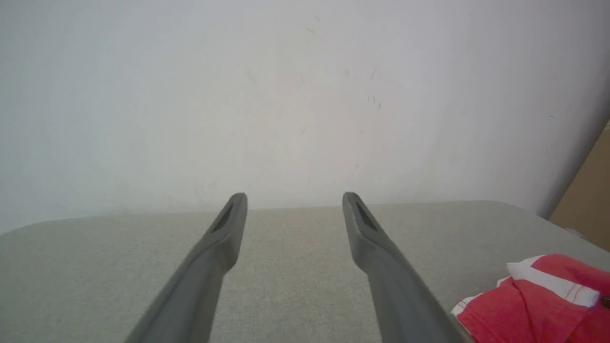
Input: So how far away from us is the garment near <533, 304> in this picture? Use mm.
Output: 202 millimetres
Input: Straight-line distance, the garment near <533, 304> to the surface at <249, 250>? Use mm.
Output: 308 millimetres
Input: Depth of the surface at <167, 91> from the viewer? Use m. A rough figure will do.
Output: 0.43 metres
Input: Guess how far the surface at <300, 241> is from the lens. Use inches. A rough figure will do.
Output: 14 inches
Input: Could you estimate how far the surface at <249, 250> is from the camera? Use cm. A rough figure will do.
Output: 32 centimetres
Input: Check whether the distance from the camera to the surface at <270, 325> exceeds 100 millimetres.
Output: yes
